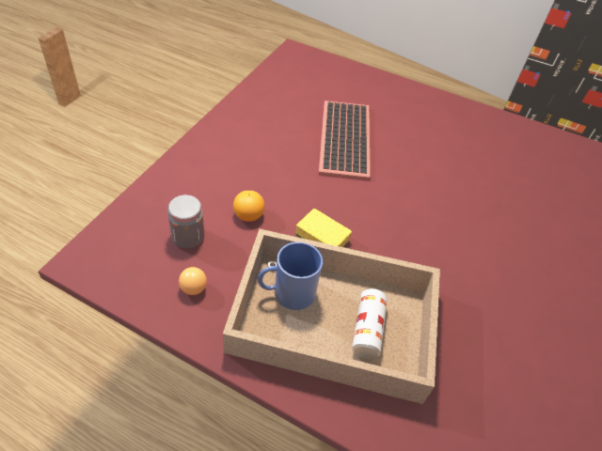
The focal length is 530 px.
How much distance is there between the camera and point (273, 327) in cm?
104.8

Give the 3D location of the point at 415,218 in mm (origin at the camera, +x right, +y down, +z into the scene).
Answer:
(273, -17, 1282)

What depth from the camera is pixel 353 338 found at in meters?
1.050

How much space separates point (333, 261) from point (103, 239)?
20.23 inches

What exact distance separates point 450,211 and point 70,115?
2071 millimetres

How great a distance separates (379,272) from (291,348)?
0.282m

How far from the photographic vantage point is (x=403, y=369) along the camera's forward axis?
1.017 metres

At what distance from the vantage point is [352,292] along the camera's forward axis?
112.1cm

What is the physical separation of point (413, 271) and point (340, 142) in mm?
468

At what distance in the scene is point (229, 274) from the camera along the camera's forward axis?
112.4 centimetres

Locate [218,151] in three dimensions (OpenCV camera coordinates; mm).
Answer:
(-217, -195, 1377)

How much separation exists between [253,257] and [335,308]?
0.199 meters

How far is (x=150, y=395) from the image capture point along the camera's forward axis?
1.709 metres

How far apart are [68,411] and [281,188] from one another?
104.0 cm

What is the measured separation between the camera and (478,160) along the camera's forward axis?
4.732 feet

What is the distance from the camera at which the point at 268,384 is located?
0.973 m

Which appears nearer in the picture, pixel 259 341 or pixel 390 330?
pixel 259 341

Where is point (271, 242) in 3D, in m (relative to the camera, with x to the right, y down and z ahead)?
(-0.063, 0.037, 1.124)

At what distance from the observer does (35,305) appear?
1.879 m
